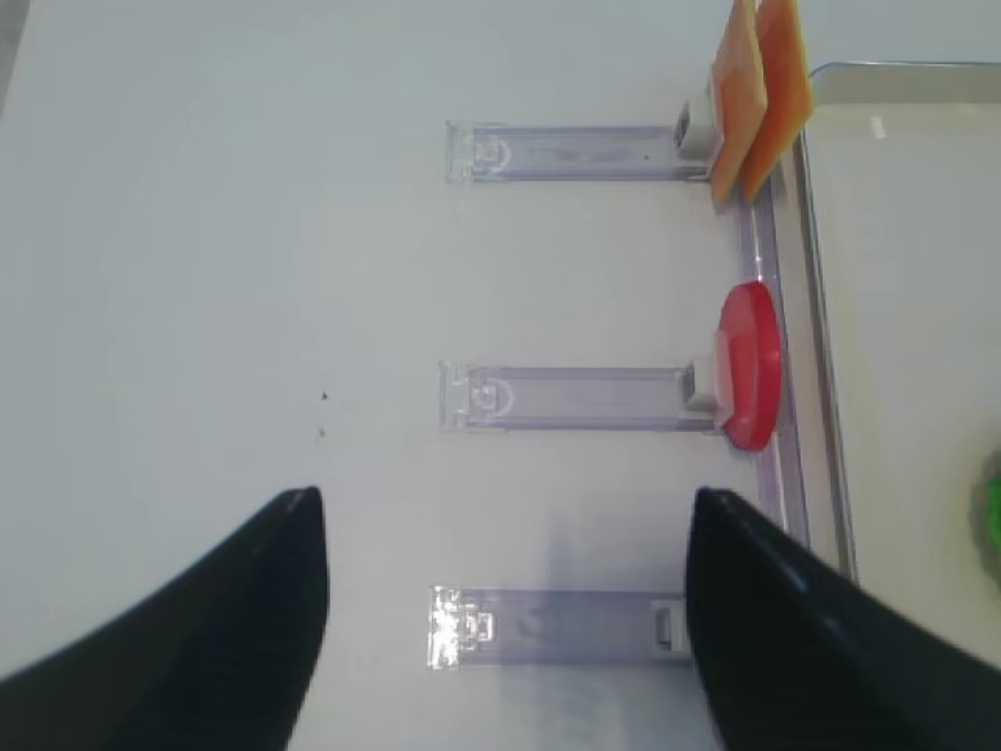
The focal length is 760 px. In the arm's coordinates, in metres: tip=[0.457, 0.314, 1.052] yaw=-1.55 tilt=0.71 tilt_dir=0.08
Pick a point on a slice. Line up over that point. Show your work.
Slice: pixel (779, 38)
Going straight down, the gripper lands at: (532, 580)
Offset right in the image ≈ 0.129 m
Offset up in the image ≈ 0.251 m
Image right, in the arm's axes = (cos(yaw), sin(yaw)) = (cos(-1.55), sin(-1.55)) = (0.021, -1.000)
Image up, in the arm's axes = (-sin(yaw), cos(yaw)) = (1.000, 0.021)
Move = offset right * image right + offset up * image up = 0.129 * (0.021, -1.000) + 0.251 * (1.000, 0.021) = (0.254, -0.124) m
Goal = tip + move = (0.457, 0.314) + (0.254, -0.124) = (0.711, 0.190) m
Length of the move = sqrt(0.254^2 + (-0.124)^2) = 0.283 m
Lined up to begin with (within 0.02 m)? 0.283 >= 0.02, so no
